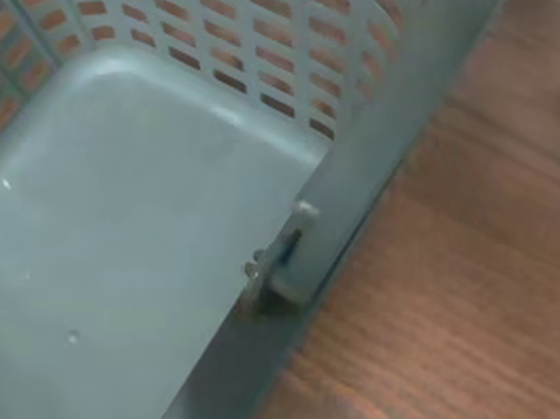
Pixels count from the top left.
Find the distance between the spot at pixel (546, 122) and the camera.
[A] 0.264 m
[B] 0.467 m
B
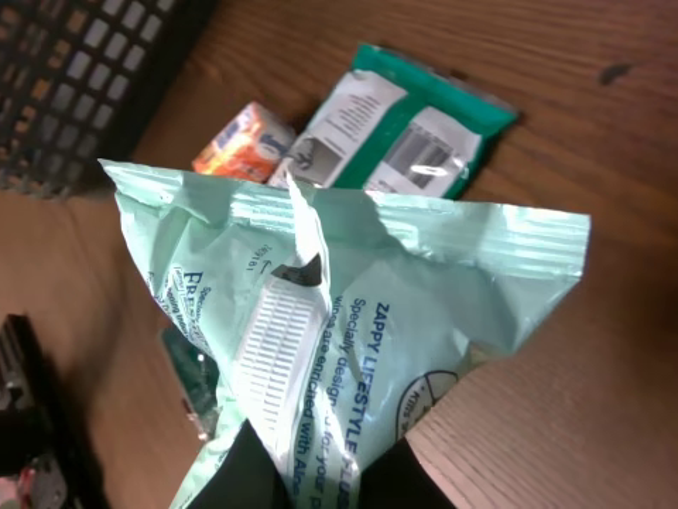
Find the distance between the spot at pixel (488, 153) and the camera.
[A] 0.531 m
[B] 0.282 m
B
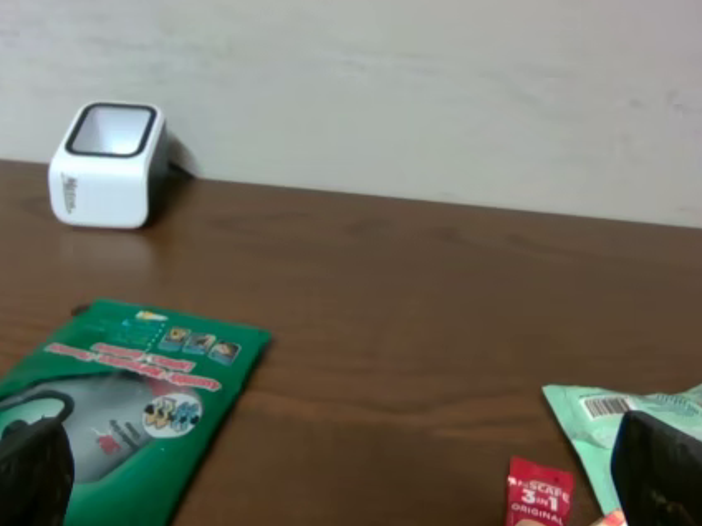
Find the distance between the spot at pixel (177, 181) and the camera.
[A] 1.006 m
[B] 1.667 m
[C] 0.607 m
C
